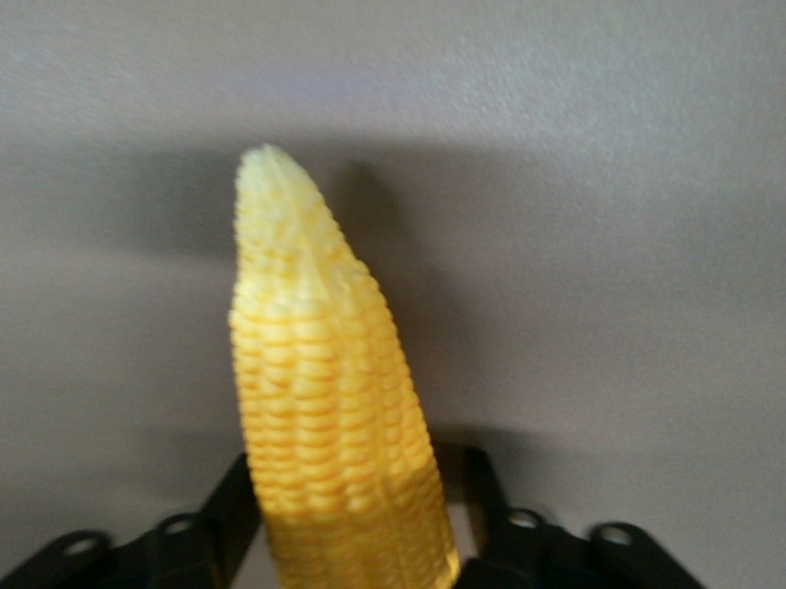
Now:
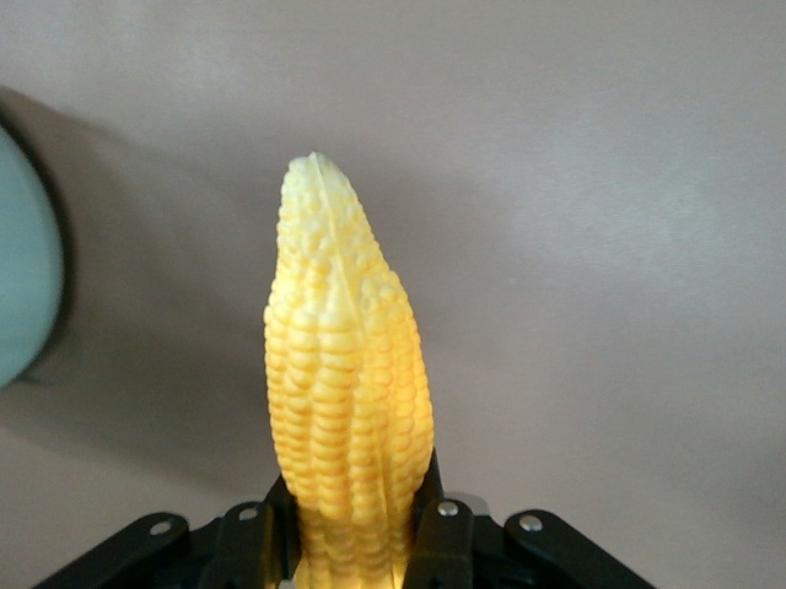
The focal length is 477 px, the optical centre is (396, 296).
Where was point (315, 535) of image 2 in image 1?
moved
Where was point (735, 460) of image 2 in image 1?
[597, 242]
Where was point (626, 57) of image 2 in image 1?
out of view
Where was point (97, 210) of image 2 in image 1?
out of view
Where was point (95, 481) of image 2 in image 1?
out of view
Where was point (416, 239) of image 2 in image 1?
out of view
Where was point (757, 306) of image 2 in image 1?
out of view
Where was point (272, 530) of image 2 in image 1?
on the gripper
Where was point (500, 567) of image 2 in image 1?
on the gripper
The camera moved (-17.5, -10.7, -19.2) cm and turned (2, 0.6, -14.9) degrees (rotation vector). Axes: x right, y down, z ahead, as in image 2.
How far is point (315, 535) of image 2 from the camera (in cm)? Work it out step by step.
In image 1: it moved, so can't triangulate
Depth by eye ~ 12.5 cm
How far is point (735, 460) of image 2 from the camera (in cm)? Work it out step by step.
In image 1: (597, 242)
Lens distortion: small
With the camera's turn undone = (597, 242) rotated by (-2, -0.6, 14.9) degrees = (596, 311)
Shift in y = 311 - 460 = -149 px
Pixels from centre = 311 - 296 = 15 px
Depth = (focal length * move down - pixels from centre * move ahead) / shift = (477 * (-10.7) - 15 * (-19.2)) / (-149) = (-5103.9 - (-288)) / (-149) = -4815.9 / (-149) = 32.3 cm
